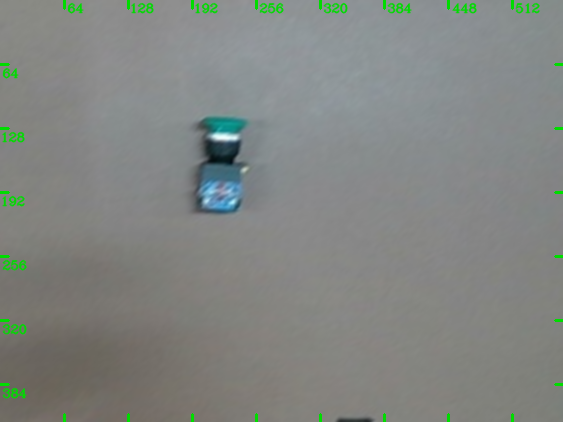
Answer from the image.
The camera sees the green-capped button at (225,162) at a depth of sixty-two centimetres.
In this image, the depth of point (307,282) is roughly sixty-six centimetres.
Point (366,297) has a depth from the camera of sixty-seven centimetres.
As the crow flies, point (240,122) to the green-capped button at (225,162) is four centimetres.
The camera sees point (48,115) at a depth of sixty-two centimetres.
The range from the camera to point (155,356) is sixty-five centimetres.
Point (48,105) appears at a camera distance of sixty-two centimetres.
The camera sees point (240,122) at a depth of sixty-two centimetres.
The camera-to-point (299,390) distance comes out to sixty-seven centimetres.
